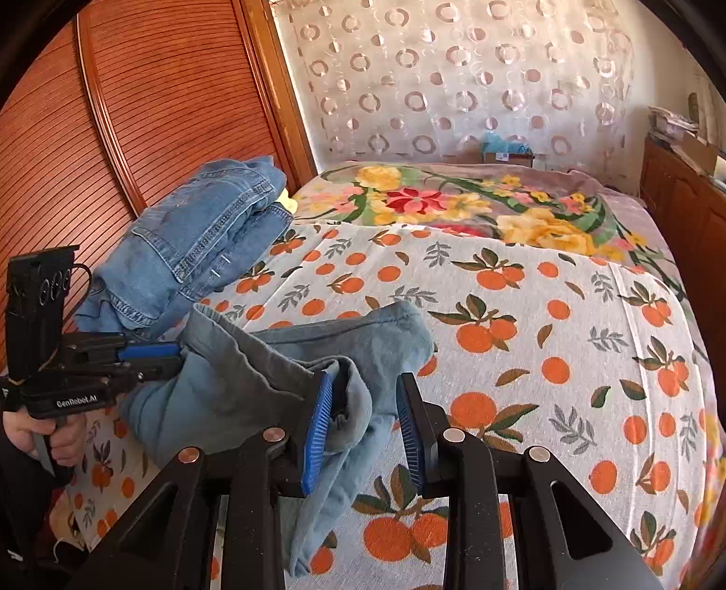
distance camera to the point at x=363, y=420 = 13.0 cm
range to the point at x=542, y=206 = 80.1 cm
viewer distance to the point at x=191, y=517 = 4.2 cm
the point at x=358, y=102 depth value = 170.1 cm
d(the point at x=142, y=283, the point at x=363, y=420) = 23.1 cm
